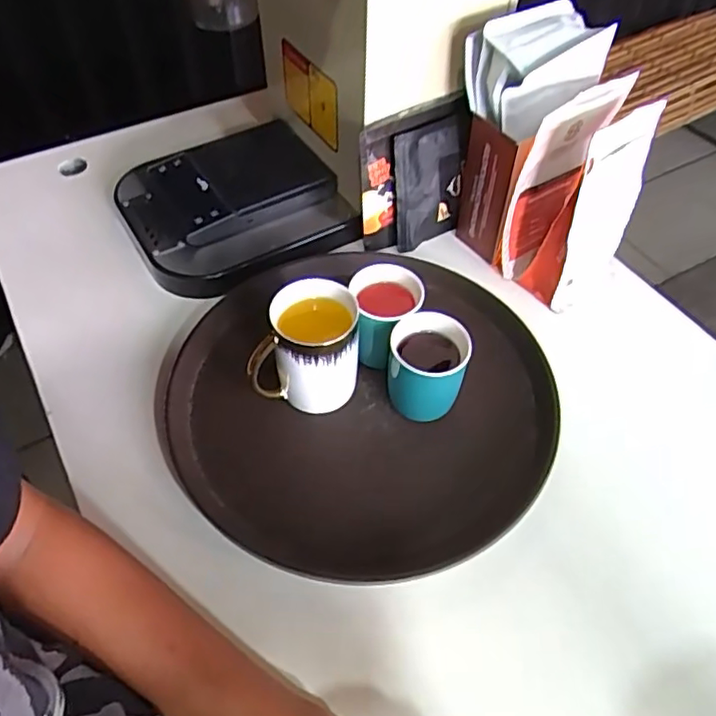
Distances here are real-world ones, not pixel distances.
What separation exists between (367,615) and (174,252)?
0.410 metres

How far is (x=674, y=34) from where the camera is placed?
2071 mm

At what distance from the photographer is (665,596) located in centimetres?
46.8

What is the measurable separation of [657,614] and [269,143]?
0.614 metres

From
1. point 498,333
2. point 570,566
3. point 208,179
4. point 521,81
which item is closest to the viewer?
point 570,566

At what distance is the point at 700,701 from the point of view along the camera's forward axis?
0.427m

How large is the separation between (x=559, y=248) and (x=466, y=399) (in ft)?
0.608

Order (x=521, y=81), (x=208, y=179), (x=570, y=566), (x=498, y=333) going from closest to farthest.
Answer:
(x=570, y=566)
(x=521, y=81)
(x=498, y=333)
(x=208, y=179)

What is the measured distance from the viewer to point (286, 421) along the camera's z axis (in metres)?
0.553

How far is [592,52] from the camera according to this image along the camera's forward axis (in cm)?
53.9

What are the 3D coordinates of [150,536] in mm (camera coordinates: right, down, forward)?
(-165, 142, 491)

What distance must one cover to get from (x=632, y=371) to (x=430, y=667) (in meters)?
0.364

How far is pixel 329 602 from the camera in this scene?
17.86 inches

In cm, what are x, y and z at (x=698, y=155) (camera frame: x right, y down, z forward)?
(130.2, -77.4, 236.1)

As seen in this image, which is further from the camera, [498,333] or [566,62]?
[498,333]

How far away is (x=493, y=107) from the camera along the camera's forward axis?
0.577m

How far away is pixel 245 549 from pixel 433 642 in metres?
0.154

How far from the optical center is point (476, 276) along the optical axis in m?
0.654

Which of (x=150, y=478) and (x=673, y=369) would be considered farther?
(x=673, y=369)

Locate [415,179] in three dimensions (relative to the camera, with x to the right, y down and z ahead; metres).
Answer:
(0.058, -0.182, 0.631)

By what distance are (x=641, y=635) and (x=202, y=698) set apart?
12.24 inches

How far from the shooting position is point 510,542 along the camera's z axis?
0.476m
